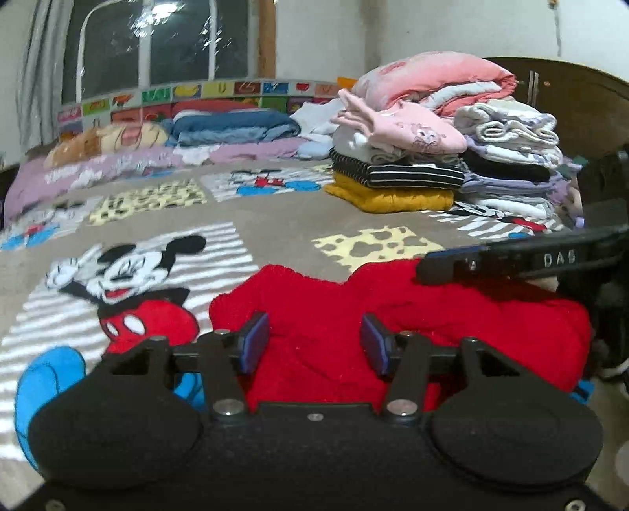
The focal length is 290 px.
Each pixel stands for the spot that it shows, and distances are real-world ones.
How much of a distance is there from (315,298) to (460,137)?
0.446m

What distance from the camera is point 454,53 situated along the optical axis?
86.4 centimetres

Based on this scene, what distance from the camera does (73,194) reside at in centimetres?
74.3

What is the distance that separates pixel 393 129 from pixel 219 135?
0.904 m

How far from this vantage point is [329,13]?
1474mm

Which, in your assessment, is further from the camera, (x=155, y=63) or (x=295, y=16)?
(x=295, y=16)

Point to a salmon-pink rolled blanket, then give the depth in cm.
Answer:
[432, 79], 83.3 cm

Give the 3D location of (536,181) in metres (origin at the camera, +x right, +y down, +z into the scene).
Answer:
(0.476, -0.156, 0.489)

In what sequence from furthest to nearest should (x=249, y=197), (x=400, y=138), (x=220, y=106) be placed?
(x=220, y=106)
(x=249, y=197)
(x=400, y=138)

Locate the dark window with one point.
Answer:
[157, 43]

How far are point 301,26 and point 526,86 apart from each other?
1.361m

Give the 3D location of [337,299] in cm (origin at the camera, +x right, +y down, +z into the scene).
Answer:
(1.3, 2.8, 17.3)

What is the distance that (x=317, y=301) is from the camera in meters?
0.170

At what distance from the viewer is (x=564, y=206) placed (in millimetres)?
461

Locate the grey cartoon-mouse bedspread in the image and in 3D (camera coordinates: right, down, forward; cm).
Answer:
[274,219], at (-6.2, -4.9, 43.4)

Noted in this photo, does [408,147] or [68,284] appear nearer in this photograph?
[68,284]

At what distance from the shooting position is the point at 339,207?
0.492 meters

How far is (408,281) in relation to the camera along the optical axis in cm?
18.7

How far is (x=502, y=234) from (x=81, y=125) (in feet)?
5.895

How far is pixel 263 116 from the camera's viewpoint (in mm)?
1193
